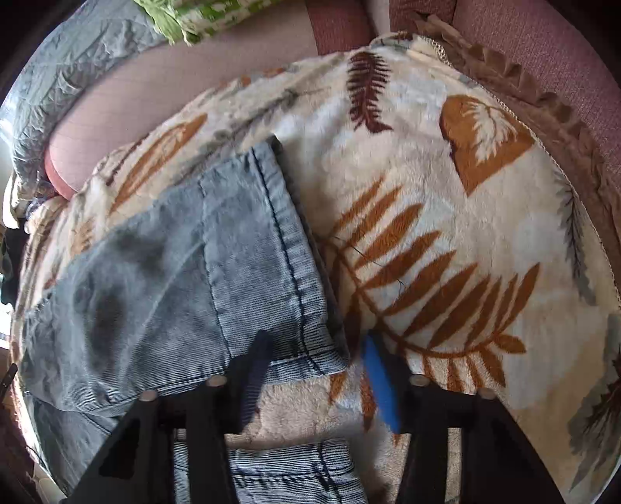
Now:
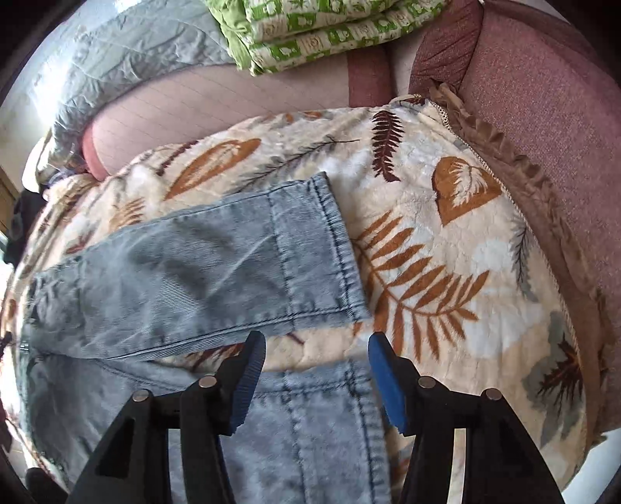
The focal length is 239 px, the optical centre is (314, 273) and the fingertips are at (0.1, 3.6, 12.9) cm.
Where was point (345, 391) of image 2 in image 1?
[316, 484]
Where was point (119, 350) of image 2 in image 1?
[85, 406]
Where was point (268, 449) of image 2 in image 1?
out of view
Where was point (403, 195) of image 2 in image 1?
[399, 151]
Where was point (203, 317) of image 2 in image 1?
[135, 373]
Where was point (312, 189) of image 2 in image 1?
[251, 164]
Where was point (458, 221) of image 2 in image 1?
[489, 185]
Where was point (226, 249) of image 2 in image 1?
[153, 271]
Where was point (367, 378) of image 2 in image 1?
[345, 471]
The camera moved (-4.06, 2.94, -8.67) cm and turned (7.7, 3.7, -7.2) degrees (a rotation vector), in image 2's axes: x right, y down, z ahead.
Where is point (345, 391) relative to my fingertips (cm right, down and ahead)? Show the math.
Same point in image 1: (316, 484)
Lens distortion: too large to triangulate
Depth ≈ 15.7 cm
Right of the camera ≈ 2.2 cm
Down from the camera ≈ 8.6 cm
From the fingertips = (right, down, depth) − fingertips = (2.2, 8.6, 15.7) − (0.1, 3.6, 12.9) = (2.1, 5.0, 2.8) cm
Would closing now pinch that exact spot? no
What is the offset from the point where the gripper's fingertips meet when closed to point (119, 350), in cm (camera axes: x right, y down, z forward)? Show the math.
Same point in image 1: (85, 406)
Lens distortion: too large to triangulate
Depth ≈ 17.3 cm
Right of the camera ≈ -19.9 cm
Down from the camera ≈ 7.9 cm
From the fingertips = (right, down, depth) − fingertips = (-19.9, 7.9, 17.3) − (0.1, 3.6, 12.9) = (-20.0, 4.3, 4.4) cm
Would closing now pinch that exact spot? no
